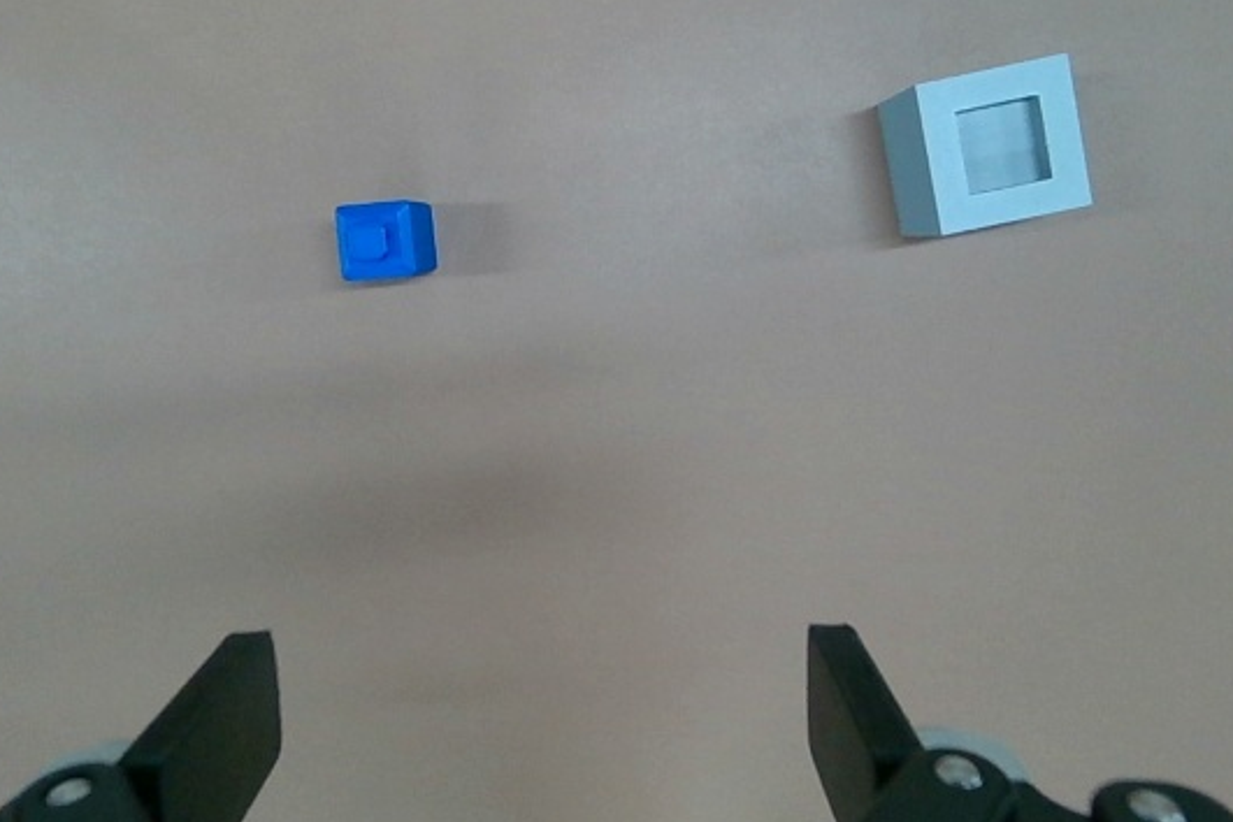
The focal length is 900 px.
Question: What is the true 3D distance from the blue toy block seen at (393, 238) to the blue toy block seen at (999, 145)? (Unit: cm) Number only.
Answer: 36.8

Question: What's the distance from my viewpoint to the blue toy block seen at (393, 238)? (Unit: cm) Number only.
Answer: 53.4

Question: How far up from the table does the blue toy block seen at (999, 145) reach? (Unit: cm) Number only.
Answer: 7.7

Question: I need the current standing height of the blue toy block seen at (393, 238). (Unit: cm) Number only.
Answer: 8.0

